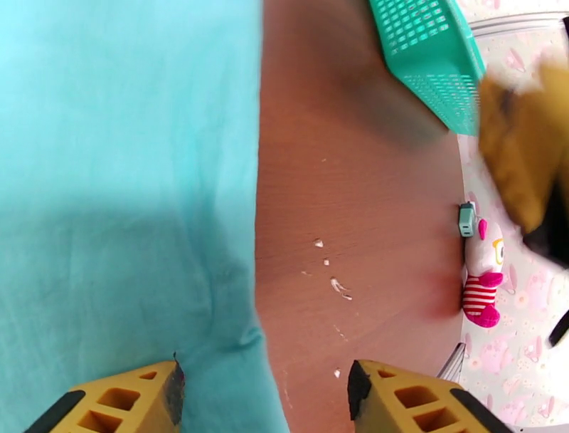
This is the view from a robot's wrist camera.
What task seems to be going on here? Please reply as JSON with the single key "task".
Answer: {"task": "handling a teal cloth on a table"}
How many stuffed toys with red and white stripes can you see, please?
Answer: Just one
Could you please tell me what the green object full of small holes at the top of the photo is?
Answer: A plastic basket
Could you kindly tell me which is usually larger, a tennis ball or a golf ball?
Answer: A tennis ball
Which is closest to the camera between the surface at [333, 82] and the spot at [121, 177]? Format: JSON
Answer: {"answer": "spot at [121, 177]"}
